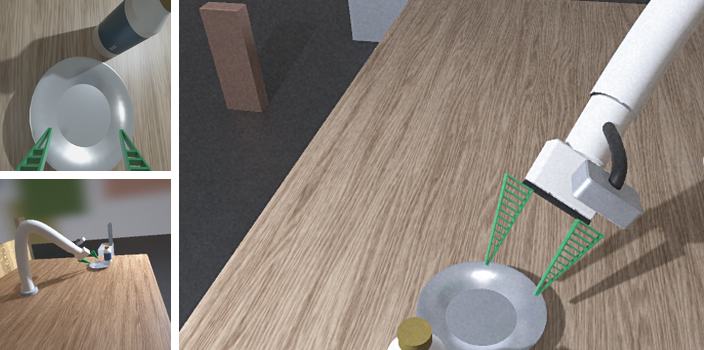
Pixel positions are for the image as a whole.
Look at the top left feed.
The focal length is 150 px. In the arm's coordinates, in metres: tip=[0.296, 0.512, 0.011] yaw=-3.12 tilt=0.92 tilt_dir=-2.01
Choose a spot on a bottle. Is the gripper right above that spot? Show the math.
Bottle: at (132, 24)
Spot straight below the gripper: (65, 129)
Offset right in the image ≈ 0.044 m
Offset up in the image ≈ 0.114 m
Image right, in the arm's axes = (cos(yaw), sin(yaw)) = (cos(-3.12), sin(-3.12)) = (-1.000, -0.022)
Image up, in the arm's axes = (-sin(yaw), cos(yaw)) = (0.022, -1.000)
Move = offset right × image right + offset up × image up = 0.044 × (-1.000, -0.022) + 0.114 × (0.022, -1.000) = (-0.041, -0.115) m
Target = tip + move = (0.296, 0.512) + (-0.041, -0.115) = (0.255, 0.397) m
Length of the move = √((-0.041)² + (-0.115)²) = 0.122 m
Lined up (within 0.02 m)? 0.122 ≥ 0.02, so no
